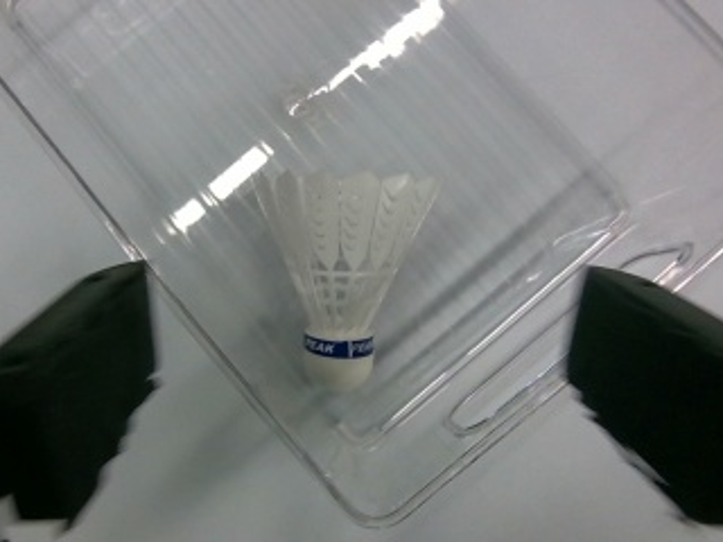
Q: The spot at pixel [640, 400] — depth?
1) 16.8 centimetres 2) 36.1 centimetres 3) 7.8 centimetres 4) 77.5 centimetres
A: 3
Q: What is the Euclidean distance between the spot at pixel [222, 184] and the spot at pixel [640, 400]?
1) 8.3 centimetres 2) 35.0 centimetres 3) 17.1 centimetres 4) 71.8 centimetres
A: 3
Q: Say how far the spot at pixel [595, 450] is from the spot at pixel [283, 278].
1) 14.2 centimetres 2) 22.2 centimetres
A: 1
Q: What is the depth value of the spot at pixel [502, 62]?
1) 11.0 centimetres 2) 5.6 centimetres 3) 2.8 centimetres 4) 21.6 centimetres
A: 4
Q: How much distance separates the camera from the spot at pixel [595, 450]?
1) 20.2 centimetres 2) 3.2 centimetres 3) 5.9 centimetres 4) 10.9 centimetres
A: 1
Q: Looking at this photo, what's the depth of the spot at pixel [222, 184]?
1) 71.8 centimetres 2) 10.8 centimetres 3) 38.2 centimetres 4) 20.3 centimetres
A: 4
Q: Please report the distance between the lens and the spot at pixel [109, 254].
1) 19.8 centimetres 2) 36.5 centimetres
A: 1
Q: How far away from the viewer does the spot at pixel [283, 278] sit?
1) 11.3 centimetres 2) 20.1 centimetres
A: 2
